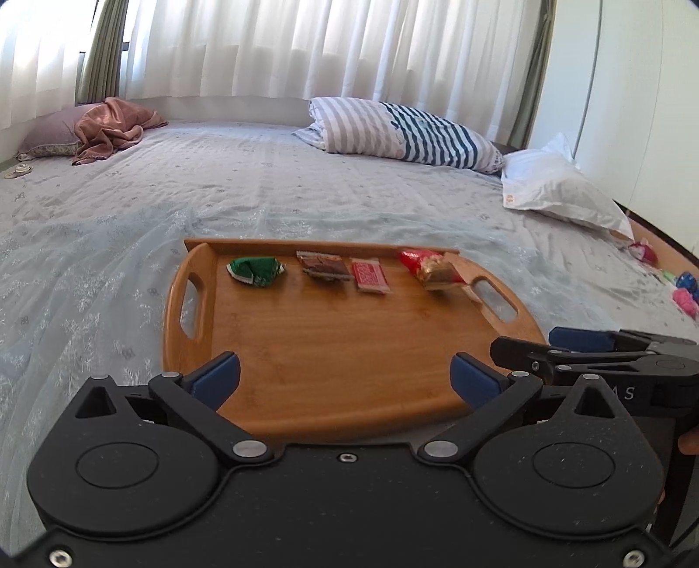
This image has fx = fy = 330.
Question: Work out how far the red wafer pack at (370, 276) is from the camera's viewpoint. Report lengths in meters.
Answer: Maybe 0.371 m.

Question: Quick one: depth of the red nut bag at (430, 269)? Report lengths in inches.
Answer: 14.3 in, roughly.

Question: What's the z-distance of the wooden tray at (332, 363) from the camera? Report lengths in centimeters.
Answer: The camera is 26.0 cm from the wooden tray at (332, 363).

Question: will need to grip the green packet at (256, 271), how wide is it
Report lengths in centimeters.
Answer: About 3.0 cm, judging by the image.

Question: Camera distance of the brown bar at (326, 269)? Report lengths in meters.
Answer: Close to 0.345 m.

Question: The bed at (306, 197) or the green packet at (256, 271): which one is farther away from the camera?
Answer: The bed sits farther back.

